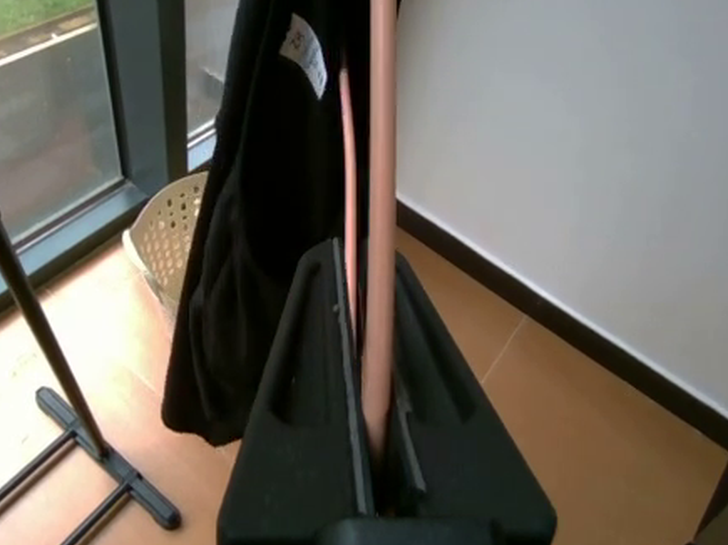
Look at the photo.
(1) Is the point at (521,418) at less than 0.5 metres from the camera?
A: Yes
B: No
Solution: B
(2) Find the depth of the point at (57,529).
A: 0.9 metres
B: 0.6 metres
Solution: A
(3) closest to cam between the point at (143,478) and the point at (89,234)?
A: the point at (143,478)
B: the point at (89,234)
Solution: A
(4) closest to cam between the point at (616,141) and the point at (477,164)?
A: the point at (616,141)
B: the point at (477,164)
Solution: A
(5) Measure the point at (57,529) to the point at (521,418), straight line.
A: 0.6 metres
B: 1.0 metres
Solution: B
(6) The point at (133,149) closer than 1.8 metres to the lens?
A: Yes
B: No
Solution: A
